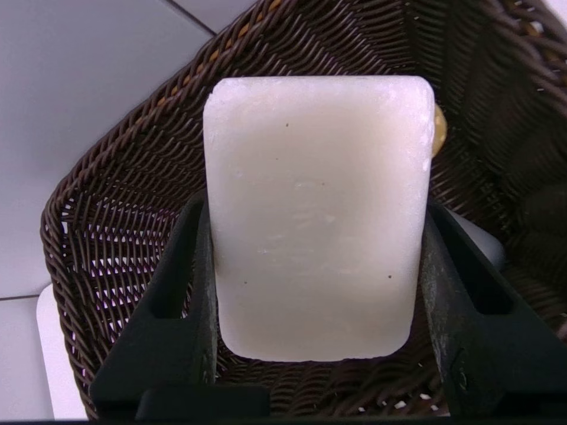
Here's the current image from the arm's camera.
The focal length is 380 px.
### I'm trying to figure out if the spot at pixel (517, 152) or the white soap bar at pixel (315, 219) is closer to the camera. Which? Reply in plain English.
It looks like the white soap bar at pixel (315, 219) is nearer.

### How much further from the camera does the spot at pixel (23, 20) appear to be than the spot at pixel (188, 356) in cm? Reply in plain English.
Close to 8.5cm.

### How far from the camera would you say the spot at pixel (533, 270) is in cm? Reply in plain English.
Around 17.4cm.

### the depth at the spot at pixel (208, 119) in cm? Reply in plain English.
It's 10.6cm away.

